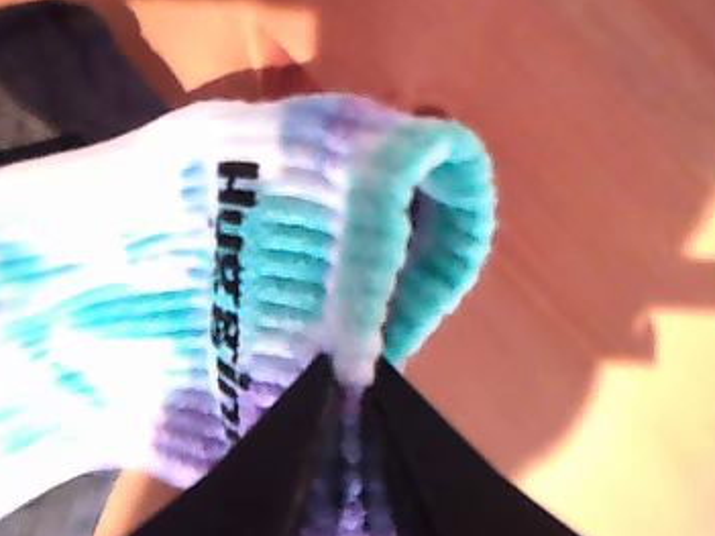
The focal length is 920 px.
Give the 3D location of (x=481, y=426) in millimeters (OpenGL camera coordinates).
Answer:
(27, -35, -211)

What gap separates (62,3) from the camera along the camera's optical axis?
0.662ft

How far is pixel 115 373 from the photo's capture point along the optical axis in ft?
0.587

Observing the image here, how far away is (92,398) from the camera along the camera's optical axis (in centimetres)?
18.3

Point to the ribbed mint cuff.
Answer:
(414,235)

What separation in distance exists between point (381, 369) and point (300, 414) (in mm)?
17

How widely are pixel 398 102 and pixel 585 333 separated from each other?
0.213 ft

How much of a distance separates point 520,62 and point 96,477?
0.131 m

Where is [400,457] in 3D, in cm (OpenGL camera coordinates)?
(0.4, -2.0, -10.1)

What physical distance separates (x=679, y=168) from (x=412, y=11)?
6.6 centimetres

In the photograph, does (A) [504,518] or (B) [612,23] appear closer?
(A) [504,518]

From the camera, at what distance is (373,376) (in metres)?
0.122

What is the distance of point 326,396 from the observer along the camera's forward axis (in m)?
0.116

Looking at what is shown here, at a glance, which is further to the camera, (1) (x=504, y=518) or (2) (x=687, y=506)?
(2) (x=687, y=506)

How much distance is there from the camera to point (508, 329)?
207mm

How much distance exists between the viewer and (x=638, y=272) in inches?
7.98

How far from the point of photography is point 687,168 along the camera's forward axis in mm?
198

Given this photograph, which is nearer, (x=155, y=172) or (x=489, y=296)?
(x=155, y=172)
